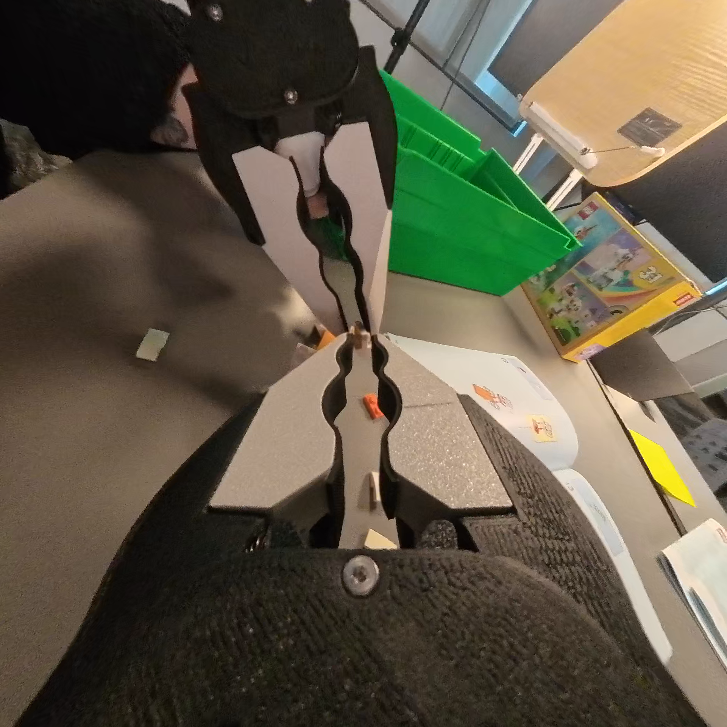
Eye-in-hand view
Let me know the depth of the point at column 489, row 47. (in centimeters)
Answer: approx. 213.9 centimeters
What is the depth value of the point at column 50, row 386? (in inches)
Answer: approx. 4.8 inches
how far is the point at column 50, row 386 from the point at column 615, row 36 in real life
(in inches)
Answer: approx. 34.4 inches
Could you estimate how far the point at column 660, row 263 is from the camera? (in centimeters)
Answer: approx. 34.0 centimeters
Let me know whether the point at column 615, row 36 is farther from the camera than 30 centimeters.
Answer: yes
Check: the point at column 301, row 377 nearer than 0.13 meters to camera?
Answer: yes
